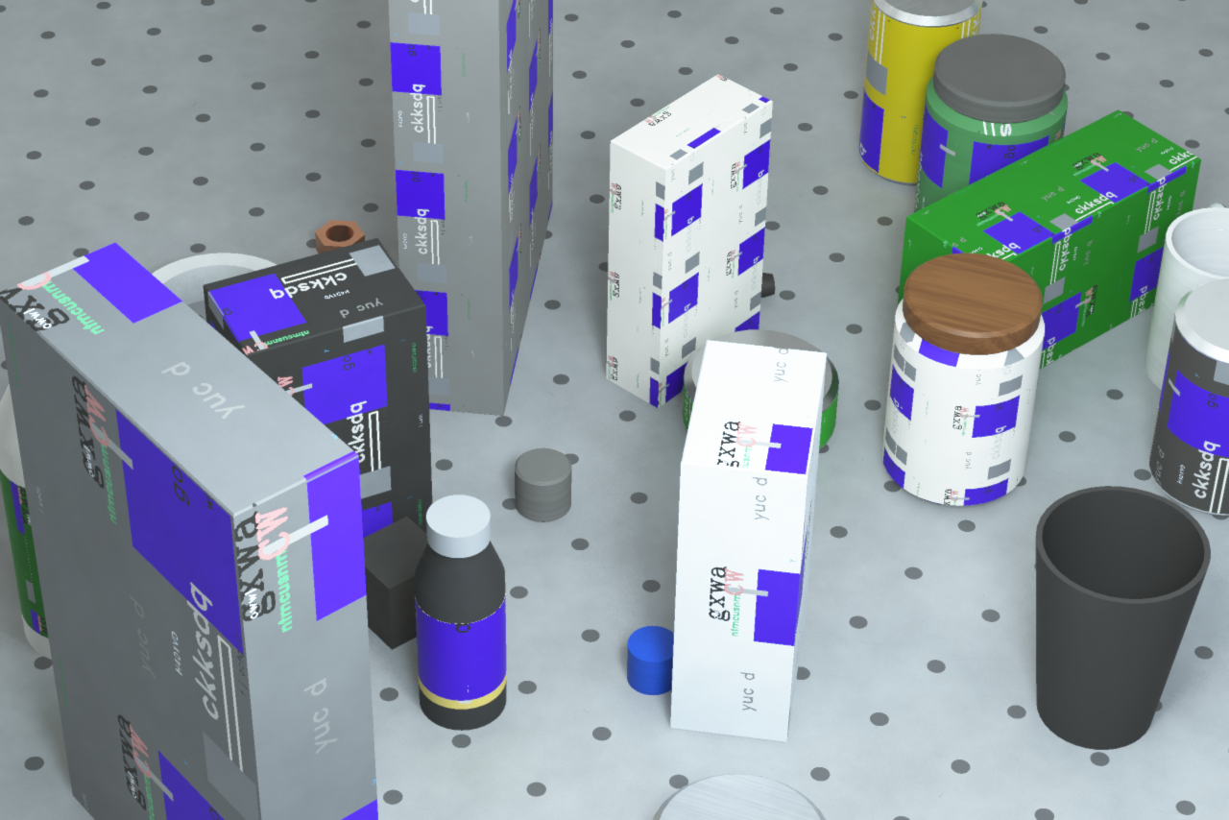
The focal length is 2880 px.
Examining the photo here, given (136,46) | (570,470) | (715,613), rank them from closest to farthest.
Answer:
(715,613) < (570,470) < (136,46)

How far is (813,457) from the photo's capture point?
4.441 feet

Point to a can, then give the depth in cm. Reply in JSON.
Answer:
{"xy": [905, 78], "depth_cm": 172.4}

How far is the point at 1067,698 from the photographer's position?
139.6cm

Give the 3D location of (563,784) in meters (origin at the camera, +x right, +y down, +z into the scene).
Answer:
(-0.025, 0.181, 1.390)

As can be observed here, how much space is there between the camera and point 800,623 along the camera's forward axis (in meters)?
1.42

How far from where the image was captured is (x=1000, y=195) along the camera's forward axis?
160.5 cm

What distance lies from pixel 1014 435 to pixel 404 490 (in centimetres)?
32.3

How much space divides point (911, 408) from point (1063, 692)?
7.58 inches

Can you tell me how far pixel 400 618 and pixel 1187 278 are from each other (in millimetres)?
472

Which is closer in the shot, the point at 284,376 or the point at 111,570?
the point at 111,570

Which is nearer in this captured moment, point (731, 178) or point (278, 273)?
point (278, 273)

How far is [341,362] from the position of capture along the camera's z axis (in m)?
1.40

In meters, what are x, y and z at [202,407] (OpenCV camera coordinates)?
(-0.162, -0.001, 1.130)

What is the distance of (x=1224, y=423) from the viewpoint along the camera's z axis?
4.930 ft

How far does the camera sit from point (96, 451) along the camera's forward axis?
3.831 ft

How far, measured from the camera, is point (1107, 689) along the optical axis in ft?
4.53

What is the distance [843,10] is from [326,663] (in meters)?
0.89

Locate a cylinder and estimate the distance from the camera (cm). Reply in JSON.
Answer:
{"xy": [650, 660], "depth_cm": 142.3}
